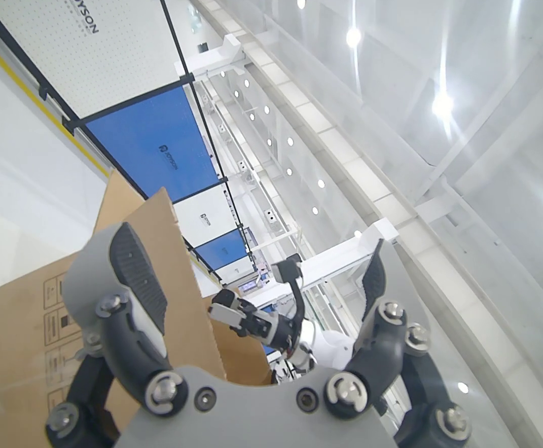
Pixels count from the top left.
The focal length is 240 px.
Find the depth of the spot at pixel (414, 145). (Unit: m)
The spot at pixel (414, 145) sits about 6.148 m away.
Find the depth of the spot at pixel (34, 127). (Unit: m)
The spot at pixel (34, 127) sits about 1.486 m away.
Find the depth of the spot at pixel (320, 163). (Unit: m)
The spot at pixel (320, 163) sits about 7.938 m away.
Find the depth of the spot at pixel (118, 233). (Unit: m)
The spot at pixel (118, 233) sits about 0.092 m away.
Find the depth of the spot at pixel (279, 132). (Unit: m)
The spot at pixel (279, 132) sits about 9.173 m away.
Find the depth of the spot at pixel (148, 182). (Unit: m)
The spot at pixel (148, 182) sits about 2.827 m away.
